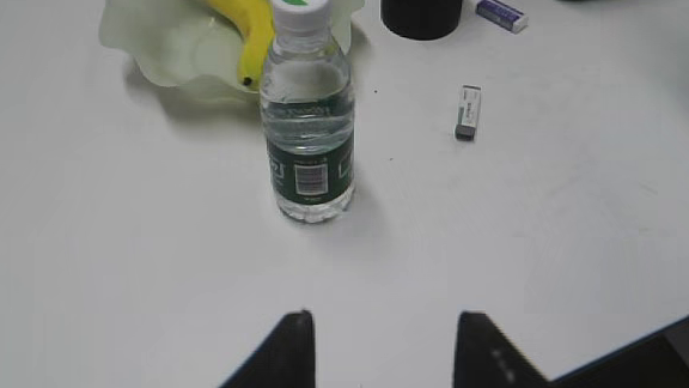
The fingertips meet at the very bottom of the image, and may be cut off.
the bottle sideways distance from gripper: left 4.2 centimeters
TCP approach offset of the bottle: 23.1 centimeters
